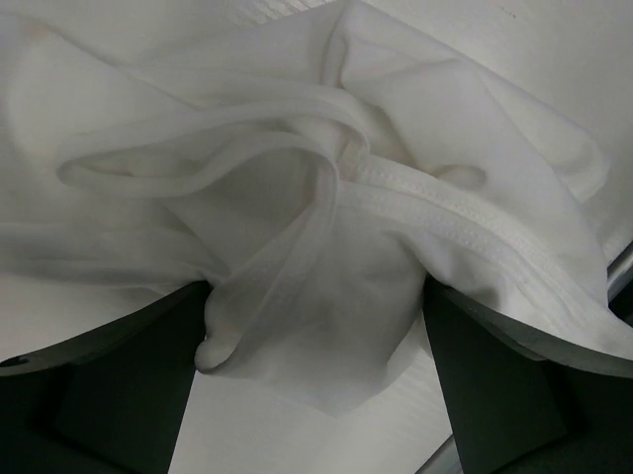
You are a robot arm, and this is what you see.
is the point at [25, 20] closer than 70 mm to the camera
No.

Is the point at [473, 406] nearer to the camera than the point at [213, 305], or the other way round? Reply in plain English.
Looking at the point at [213, 305] and the point at [473, 406], the camera sits closer to the point at [473, 406].

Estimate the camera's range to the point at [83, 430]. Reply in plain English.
Along the camera's viewing axis, the point at [83, 430] is 72 mm out.

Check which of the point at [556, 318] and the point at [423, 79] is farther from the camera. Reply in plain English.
Ranking the point at [556, 318] and the point at [423, 79] by depth, the farther comes out as the point at [556, 318].

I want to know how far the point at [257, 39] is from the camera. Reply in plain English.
In this image, the depth of the point at [257, 39] is roughly 121 mm.

